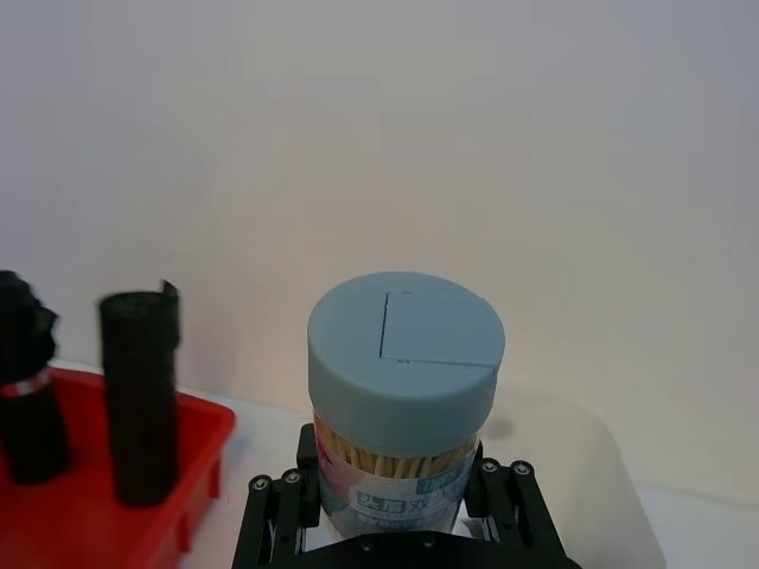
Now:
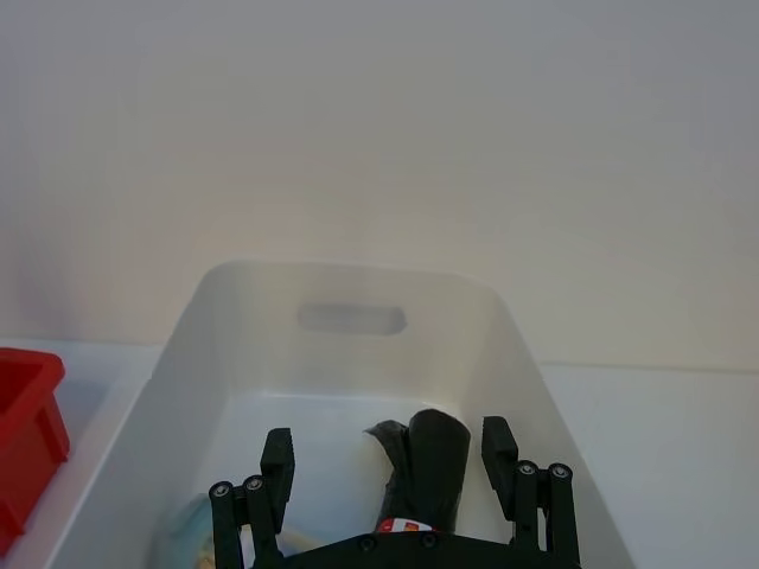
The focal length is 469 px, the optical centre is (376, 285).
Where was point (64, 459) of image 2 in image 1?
[215, 495]
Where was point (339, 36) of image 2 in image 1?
[483, 187]
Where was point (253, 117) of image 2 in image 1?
[403, 239]
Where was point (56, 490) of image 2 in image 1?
[206, 520]
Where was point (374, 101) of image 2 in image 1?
[503, 236]
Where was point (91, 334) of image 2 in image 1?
[233, 391]
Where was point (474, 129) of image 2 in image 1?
[585, 266]
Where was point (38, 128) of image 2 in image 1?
[242, 231]
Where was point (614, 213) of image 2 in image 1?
[710, 349]
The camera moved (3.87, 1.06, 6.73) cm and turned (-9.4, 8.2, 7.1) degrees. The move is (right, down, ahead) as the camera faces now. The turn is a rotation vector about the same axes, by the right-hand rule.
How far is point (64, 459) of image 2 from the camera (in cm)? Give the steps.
In image 1: (215, 495)
Lens distortion: small
With the camera's turn undone = (215, 495) rotated by (9.4, -8.2, -7.1) degrees = (172, 439)
Parallax in x = 172 - 64 = 108 px
Pixels from centre = 172 - 376 = -204 px
Depth = (focal length · move right - pixels from centre · move ahead) / parallax = (469 · 3.87 - (-204) · 6.73) / 108 = (1815.03 - (-1372.92)) / 108 = 3187.95 / 108 = 29.5 cm
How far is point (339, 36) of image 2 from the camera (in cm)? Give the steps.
In image 1: (483, 187)
Lens distortion: small
With the camera's turn undone = (483, 187) rotated by (9.4, -8.2, -7.1) degrees = (400, 97)
Parallax in x = 400 - 339 = 61 px
Pixels from centre = 400 - 376 = 24 px
Depth = (focal length · move right - pixels from centre · move ahead) / parallax = (469 · 3.87 - 24 · 6.73) / 61 = (1815.03 - 161.52) / 61 = 1653.51 / 61 = 27.1 cm
